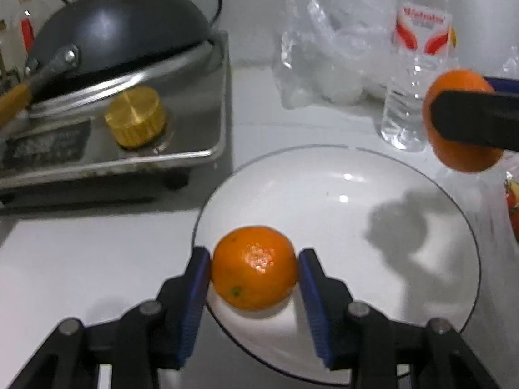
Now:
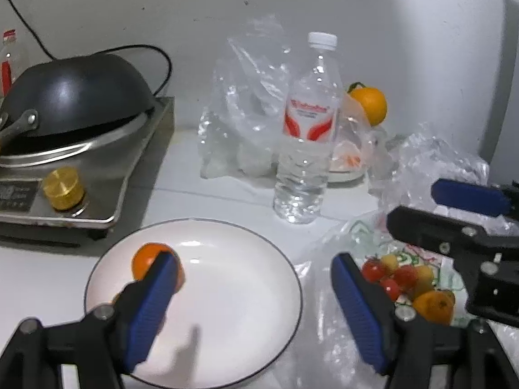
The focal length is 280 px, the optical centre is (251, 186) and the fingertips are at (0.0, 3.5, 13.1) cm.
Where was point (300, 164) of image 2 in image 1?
[417, 81]
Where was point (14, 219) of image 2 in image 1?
[61, 175]
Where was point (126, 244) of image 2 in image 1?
[238, 181]
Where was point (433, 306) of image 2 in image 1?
out of view
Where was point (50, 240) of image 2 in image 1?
[111, 200]
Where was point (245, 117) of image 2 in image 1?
[337, 34]
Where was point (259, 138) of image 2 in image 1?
[360, 55]
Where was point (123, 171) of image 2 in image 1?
[211, 93]
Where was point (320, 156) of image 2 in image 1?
[437, 72]
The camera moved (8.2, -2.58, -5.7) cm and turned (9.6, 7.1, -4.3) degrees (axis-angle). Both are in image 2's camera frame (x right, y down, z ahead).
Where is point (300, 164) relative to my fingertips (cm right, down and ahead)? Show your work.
Same point in image 1: (417, 81)
Lens distortion: too large to triangulate
Depth by eye: about 31.0 cm
Right of the camera = (x - centre x) * depth / focal length = (300 - 251) * 31.0 / 280 = 5.4 cm
Down from the camera = (y - centre y) * depth / focal length = (164 - 186) * 31.0 / 280 = -2.4 cm
Offset = (right, down, depth) - fingertips = (5.4, -2.4, 31.0) - (0.0, 3.5, 13.1) = (5.4, -5.9, 17.9) cm
Is that point where the fingertips would close? no
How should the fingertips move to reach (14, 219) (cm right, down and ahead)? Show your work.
Same point in image 1: (61, 175)
Lens distortion: too large to triangulate
Depth by eye: about 20.4 cm
Right of the camera: about -23.9 cm
Down from the camera: about 3.3 cm
Offset = (right, down, depth) - fingertips = (-23.9, 3.3, 20.4) - (0.0, 3.5, 13.1) = (-23.9, -0.2, 7.3) cm
Is that point where the fingertips would close? no
